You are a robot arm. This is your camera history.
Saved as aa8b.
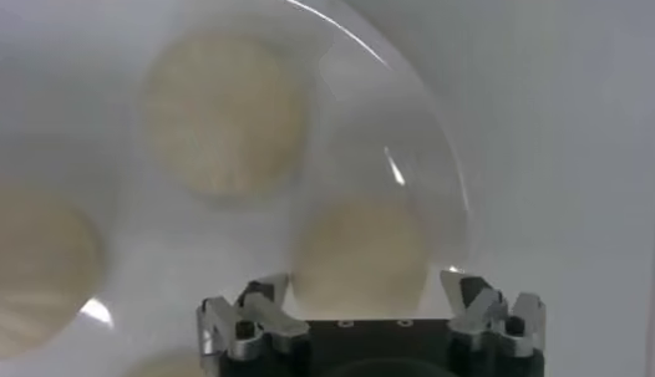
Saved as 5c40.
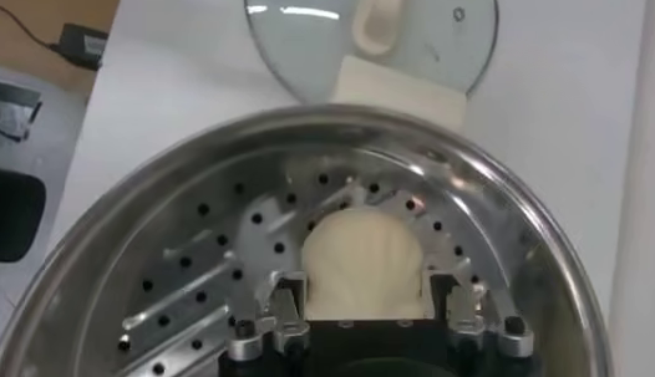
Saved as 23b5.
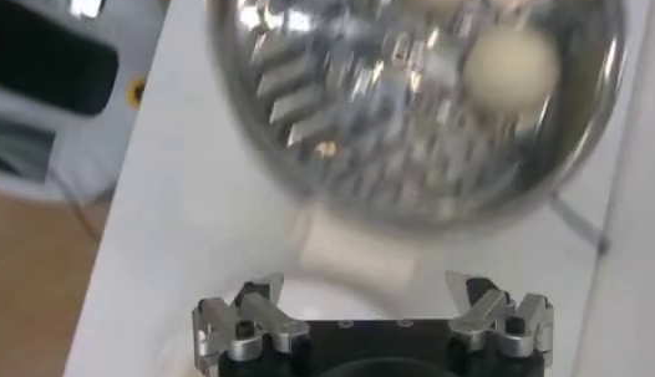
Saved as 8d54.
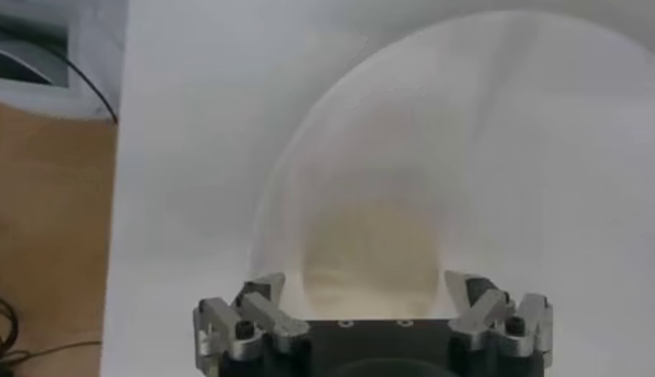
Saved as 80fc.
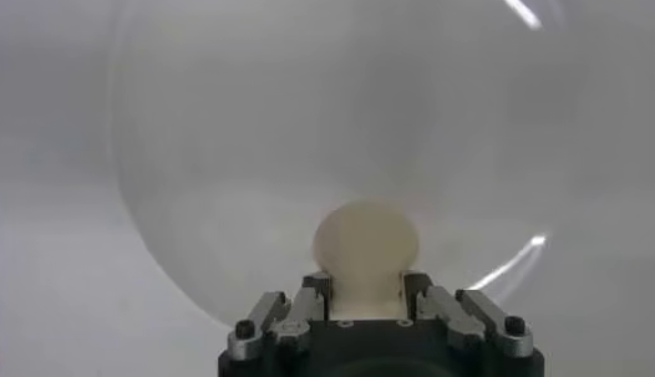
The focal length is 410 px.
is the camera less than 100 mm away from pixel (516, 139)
No.
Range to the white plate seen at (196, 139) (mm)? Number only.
273
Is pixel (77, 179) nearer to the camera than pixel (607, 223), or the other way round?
pixel (77, 179)
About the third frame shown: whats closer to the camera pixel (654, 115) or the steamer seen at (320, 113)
steamer seen at (320, 113)
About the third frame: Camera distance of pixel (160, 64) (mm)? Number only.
461
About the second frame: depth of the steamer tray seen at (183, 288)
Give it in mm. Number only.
253
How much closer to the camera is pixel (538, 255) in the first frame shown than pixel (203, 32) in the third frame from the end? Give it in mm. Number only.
180
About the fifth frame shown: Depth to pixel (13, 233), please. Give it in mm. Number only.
275
